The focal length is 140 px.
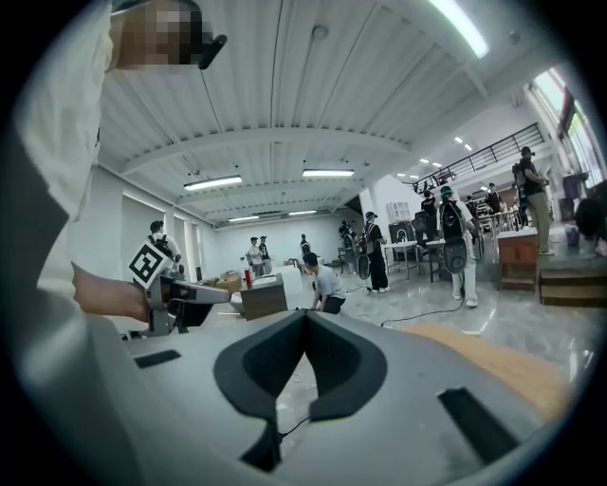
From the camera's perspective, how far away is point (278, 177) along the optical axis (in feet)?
11.529

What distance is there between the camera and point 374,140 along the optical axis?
88.53 inches

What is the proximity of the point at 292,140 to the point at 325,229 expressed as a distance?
11.737 feet

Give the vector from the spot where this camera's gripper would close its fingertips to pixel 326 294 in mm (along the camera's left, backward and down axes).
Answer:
(-337, -1807, 769)

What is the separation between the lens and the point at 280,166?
3004 millimetres

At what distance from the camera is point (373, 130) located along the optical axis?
6.966 ft

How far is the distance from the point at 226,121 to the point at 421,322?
3652 millimetres

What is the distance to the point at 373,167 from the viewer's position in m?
3.553

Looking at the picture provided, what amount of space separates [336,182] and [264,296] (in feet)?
12.516

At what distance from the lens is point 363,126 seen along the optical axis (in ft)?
6.671

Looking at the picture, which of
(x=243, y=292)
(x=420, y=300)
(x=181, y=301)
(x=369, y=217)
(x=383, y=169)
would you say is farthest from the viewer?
(x=383, y=169)

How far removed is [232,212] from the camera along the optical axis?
4.549 m

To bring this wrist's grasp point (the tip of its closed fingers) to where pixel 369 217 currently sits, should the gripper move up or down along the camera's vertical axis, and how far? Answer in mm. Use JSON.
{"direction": "up", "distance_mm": 429}

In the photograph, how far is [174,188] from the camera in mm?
2683

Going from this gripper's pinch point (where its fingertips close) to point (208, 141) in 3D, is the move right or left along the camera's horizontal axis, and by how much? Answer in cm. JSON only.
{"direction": "left", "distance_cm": 139.0}

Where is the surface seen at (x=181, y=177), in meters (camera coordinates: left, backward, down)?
(2.628, -2.409, -1.281)

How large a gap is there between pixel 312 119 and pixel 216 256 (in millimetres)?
4821

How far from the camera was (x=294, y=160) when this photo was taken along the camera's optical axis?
288.9 centimetres

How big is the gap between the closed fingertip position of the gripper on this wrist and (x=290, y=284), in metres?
3.469

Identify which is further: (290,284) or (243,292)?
(290,284)

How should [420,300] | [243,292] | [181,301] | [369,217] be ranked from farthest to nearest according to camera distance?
[369,217]
[420,300]
[243,292]
[181,301]

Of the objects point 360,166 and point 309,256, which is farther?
point 360,166

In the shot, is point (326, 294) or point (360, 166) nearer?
point (326, 294)

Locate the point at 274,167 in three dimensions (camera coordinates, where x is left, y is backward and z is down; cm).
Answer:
(64.6, -301.3, -154.9)

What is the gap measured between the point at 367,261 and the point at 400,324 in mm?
1359

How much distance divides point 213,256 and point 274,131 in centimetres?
439.3

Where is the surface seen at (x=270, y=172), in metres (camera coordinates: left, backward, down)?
(0.772, -3.197, -1.522)
